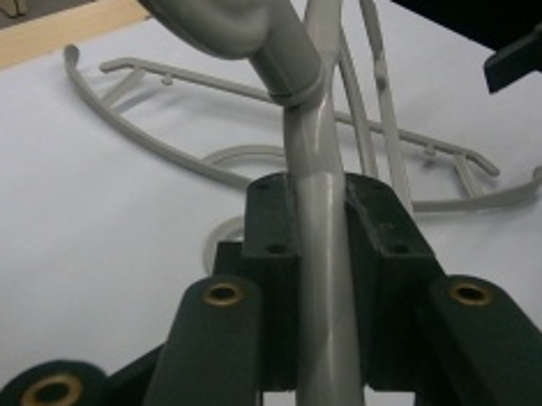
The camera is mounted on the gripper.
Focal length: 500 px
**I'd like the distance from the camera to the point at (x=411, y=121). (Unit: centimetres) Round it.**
47 cm

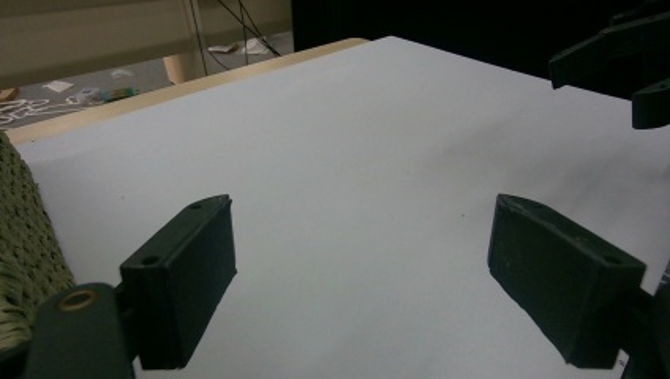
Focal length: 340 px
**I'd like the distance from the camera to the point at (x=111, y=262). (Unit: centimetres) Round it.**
24 cm

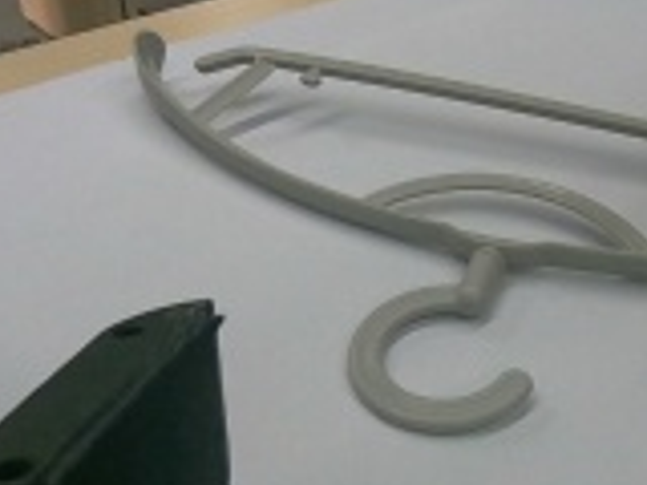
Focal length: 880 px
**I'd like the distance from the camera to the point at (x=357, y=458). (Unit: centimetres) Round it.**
26 cm

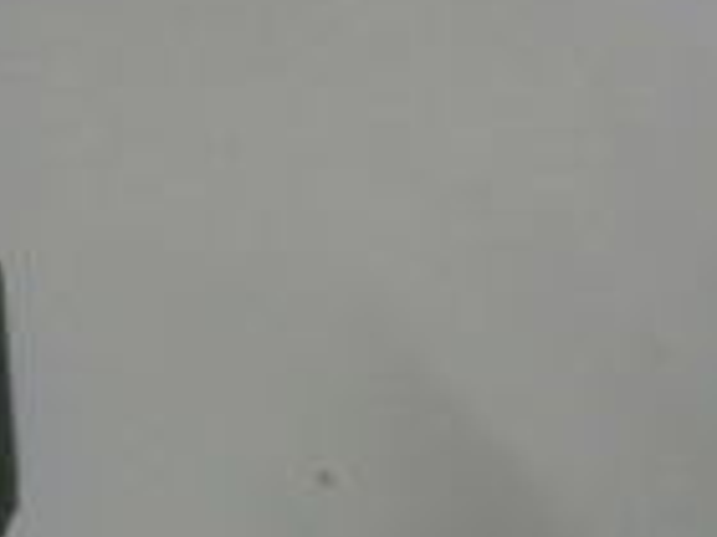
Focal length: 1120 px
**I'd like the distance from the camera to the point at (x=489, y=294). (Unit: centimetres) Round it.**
23 cm

